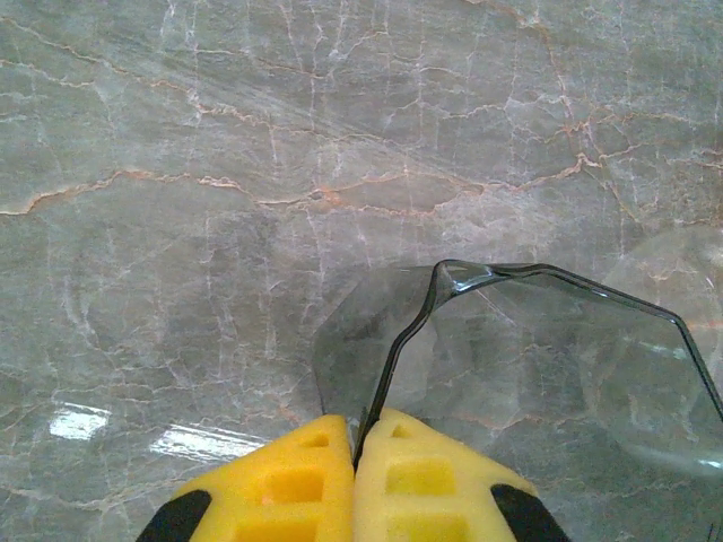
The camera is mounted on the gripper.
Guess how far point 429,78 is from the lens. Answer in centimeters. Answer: Approximately 18.7 cm.
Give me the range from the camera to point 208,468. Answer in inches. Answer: Approximately 6.8 in.
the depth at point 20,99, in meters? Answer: Approximately 0.150 m.
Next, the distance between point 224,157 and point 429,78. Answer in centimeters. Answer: Approximately 9.2 cm.
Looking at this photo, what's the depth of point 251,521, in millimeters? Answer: Approximately 58 mm.
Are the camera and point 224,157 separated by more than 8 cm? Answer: Yes.
